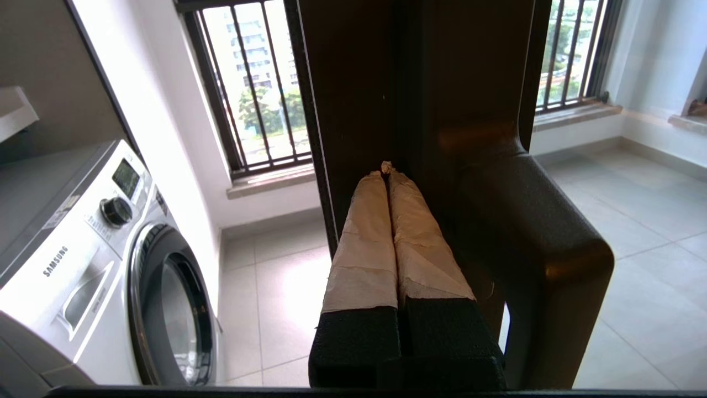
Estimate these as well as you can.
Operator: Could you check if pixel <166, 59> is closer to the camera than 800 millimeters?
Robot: nope
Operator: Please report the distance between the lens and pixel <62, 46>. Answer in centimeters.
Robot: 80.1 centimeters
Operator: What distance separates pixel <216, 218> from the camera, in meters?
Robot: 1.790 meters
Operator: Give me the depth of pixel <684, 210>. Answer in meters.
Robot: 1.645 meters
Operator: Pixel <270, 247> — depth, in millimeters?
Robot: 1772 millimeters
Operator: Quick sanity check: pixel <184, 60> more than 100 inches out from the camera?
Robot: nope
